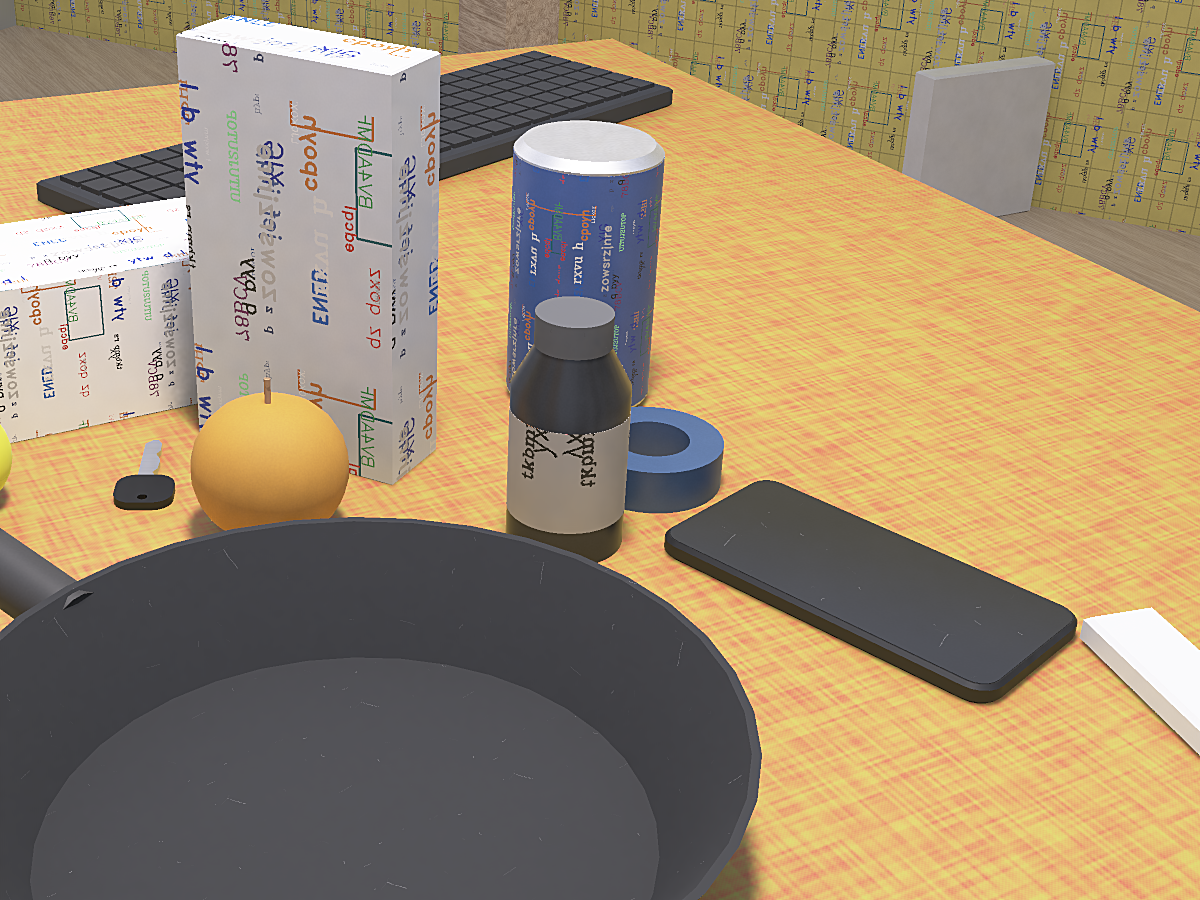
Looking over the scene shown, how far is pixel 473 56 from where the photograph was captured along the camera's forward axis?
132.6 centimetres

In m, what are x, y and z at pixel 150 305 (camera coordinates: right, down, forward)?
(-0.193, -0.062, 0.751)

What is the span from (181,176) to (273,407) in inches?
15.18

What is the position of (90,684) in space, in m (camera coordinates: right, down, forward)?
(-0.164, 0.075, 0.561)

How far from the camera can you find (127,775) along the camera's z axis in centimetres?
54.6

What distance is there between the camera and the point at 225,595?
0.597 m

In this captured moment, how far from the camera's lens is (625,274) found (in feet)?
2.489

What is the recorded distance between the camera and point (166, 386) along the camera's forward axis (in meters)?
0.772

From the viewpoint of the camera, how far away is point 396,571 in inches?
24.08

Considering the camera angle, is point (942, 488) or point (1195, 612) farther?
point (942, 488)

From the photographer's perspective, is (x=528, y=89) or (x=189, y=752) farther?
(x=528, y=89)

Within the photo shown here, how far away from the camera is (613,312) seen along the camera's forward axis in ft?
2.149

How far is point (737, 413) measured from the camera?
806 millimetres

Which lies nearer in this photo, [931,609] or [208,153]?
[931,609]

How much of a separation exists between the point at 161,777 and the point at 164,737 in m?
0.021

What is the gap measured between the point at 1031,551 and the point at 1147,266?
8.681 ft

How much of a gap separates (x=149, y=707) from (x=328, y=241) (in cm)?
20.6

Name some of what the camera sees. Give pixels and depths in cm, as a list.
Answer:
- bottle [569, 432]: 65.1 cm
- can [586, 232]: 74.4 cm
